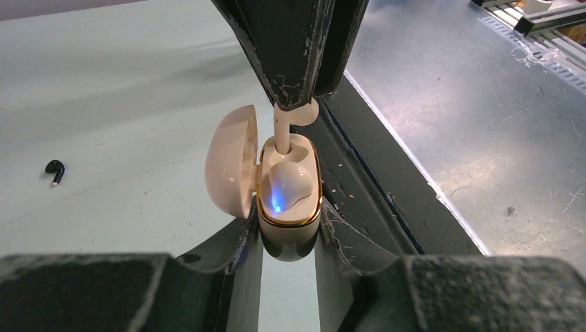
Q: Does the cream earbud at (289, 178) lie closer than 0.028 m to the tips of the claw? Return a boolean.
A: False
